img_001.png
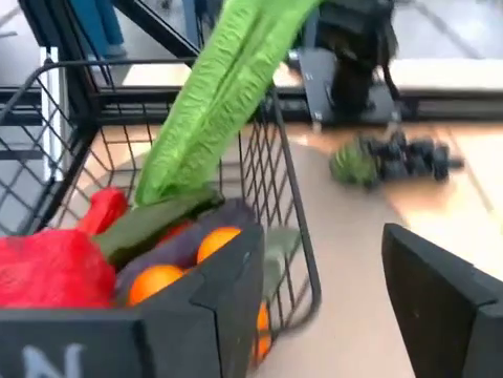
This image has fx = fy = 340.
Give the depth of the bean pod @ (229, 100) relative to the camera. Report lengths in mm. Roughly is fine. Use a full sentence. Relative to the camera, the bean pod @ (229, 100) sits at a depth of 309 mm.
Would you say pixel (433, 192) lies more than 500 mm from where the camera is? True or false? false
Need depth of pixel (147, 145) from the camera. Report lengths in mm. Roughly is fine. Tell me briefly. The z-distance from the camera to pixel (147, 145) is 451 mm.
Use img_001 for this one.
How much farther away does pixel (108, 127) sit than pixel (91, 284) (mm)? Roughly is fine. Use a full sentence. From the camera, pixel (108, 127) is more distant than pixel (91, 284) by 302 mm.
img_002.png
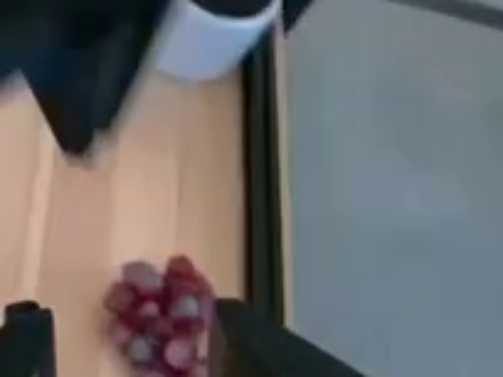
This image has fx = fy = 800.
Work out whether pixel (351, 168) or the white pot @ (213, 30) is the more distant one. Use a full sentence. Between the white pot @ (213, 30) and pixel (351, 168), the one that lies farther from the camera is pixel (351, 168).
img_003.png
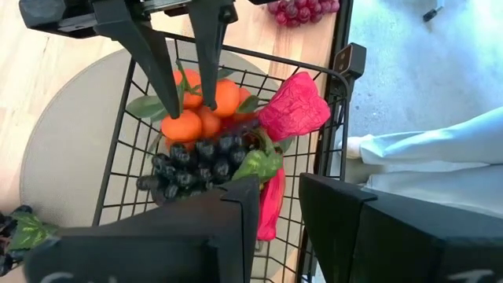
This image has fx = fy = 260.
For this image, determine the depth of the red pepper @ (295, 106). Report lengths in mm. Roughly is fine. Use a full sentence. The image puts the red pepper @ (295, 106) at a depth of 261 mm.
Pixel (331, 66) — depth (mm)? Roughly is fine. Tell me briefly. Measured from the camera, pixel (331, 66) is 438 mm away.
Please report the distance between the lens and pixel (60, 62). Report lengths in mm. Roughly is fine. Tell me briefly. Pixel (60, 62) appears at a camera distance of 339 mm.
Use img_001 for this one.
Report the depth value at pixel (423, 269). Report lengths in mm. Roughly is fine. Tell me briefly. Pixel (423, 269) is at a depth of 74 mm.
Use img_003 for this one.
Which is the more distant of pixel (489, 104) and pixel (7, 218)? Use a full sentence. Comparing how far pixel (489, 104) and pixel (7, 218) are from the camera, the farther is pixel (489, 104).
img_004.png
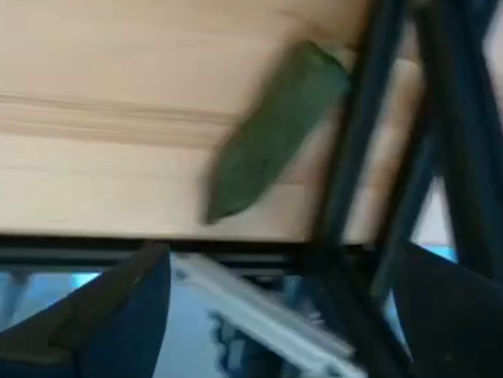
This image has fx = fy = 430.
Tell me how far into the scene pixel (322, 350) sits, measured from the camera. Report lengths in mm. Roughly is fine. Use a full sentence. The distance from the camera to pixel (322, 350) comes out to 247 mm.
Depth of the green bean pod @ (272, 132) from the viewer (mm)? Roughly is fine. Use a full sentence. The z-distance from the camera to the green bean pod @ (272, 132) is 247 mm.
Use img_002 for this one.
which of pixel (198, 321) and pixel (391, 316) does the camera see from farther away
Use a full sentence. Of pixel (198, 321) and pixel (391, 316), the one farther from the camera is pixel (391, 316).
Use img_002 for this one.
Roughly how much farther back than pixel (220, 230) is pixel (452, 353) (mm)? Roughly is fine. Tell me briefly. Depth-wise, pixel (452, 353) exceeds pixel (220, 230) by 1136 mm.
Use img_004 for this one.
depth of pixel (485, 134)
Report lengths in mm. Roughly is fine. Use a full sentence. The estimated depth of pixel (485, 134) from the camera is 165 mm.
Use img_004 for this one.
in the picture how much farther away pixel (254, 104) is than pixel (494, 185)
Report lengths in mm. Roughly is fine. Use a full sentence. Along the viewing axis, pixel (254, 104) lies beyond pixel (494, 185) by 88 mm.
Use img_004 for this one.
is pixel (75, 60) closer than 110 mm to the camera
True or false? false
